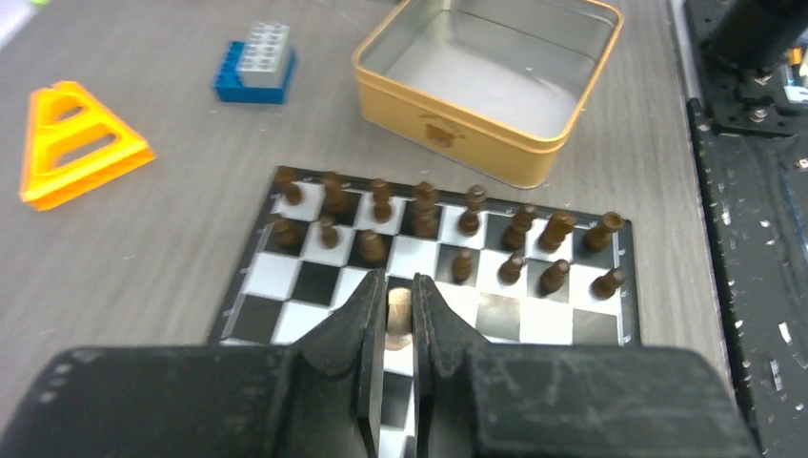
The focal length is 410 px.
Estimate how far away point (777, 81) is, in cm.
38.5
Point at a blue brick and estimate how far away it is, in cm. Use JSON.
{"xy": [231, 91], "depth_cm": 38.0}
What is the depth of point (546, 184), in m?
0.344
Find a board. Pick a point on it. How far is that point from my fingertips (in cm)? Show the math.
Where the fingertips would meet: at (395, 280), depth: about 14.9 cm
Board: at (292, 283), depth: about 28.6 cm
Forward = object depth - fingertip depth = 28.6 - 14.9 = 13.7 cm
Right of the fingertips: about -7.4 cm
Down from the fingertips: about 1.9 cm
Total distance = sqrt(forward^2 + right^2 + down^2) = sqrt(13.7^2 + (-7.4)^2 + 1.9^2) = 15.7 cm
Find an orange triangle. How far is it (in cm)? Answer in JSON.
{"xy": [54, 183], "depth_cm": 33.0}
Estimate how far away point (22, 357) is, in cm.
27.8
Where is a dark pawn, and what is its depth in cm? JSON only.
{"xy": [607, 283], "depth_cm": 26.6}
